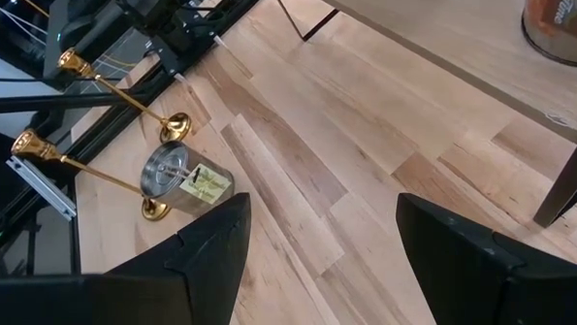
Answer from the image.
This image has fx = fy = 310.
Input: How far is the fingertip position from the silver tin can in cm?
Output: The fingertips are 28.4 centimetres from the silver tin can.
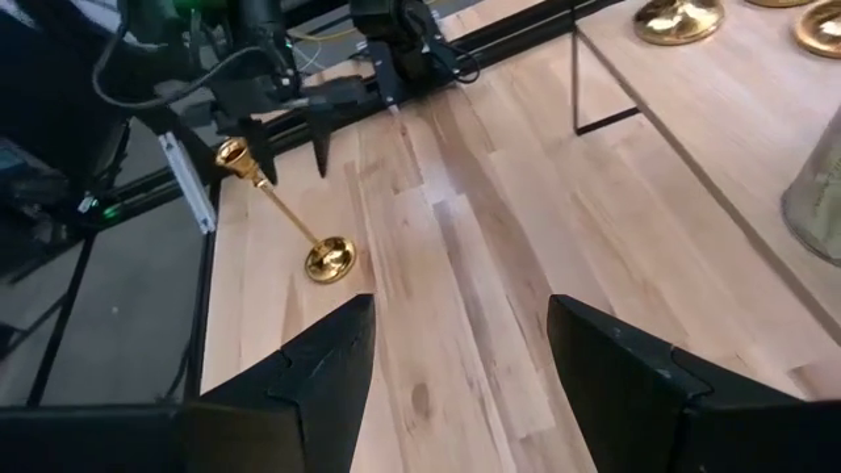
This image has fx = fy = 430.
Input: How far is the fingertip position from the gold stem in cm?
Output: The fingertips are 35.4 centimetres from the gold stem.
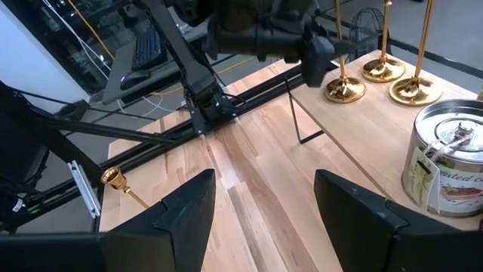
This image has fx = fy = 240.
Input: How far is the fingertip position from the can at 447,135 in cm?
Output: The fingertips are 19.1 centimetres from the can.
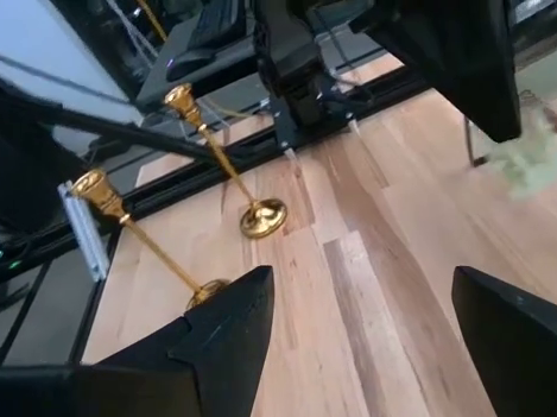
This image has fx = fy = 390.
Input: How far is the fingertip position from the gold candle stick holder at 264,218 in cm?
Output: The fingertips are 40.5 centimetres from the gold candle stick holder at 264,218.
